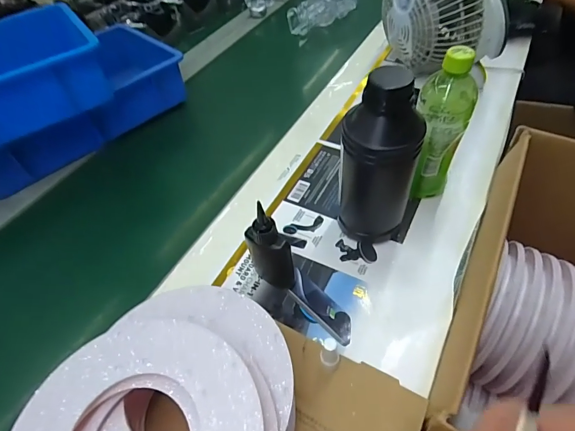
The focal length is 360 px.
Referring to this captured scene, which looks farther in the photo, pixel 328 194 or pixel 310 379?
pixel 328 194

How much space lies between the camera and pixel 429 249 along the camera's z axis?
0.479 meters

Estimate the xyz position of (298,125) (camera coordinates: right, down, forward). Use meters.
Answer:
(0.020, -0.164, 0.661)

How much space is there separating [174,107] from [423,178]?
20.18 inches

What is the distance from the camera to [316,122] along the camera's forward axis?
2.161ft

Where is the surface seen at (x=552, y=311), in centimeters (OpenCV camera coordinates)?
(30.7, 11.1, 41.9)

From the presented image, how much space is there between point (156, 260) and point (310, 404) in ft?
1.928

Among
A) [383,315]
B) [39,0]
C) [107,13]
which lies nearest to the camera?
[383,315]

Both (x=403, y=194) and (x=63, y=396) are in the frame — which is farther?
(x=403, y=194)

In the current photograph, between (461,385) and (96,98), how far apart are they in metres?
0.618

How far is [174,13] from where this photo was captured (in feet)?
3.005

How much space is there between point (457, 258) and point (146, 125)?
59.8 cm

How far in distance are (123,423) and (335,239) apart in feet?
1.031

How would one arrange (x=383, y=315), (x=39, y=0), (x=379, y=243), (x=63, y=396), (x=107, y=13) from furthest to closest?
(x=39, y=0), (x=107, y=13), (x=379, y=243), (x=383, y=315), (x=63, y=396)

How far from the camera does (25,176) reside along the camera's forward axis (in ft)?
1.940

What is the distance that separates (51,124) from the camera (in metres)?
0.579

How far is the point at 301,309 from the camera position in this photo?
0.438 m

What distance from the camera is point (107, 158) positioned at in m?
0.667

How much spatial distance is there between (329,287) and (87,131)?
0.496m

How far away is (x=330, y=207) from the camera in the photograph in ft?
1.749

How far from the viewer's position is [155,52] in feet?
2.525

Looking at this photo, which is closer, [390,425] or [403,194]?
[390,425]

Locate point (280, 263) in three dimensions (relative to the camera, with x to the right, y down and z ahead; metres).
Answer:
(-0.008, 0.054, 0.412)
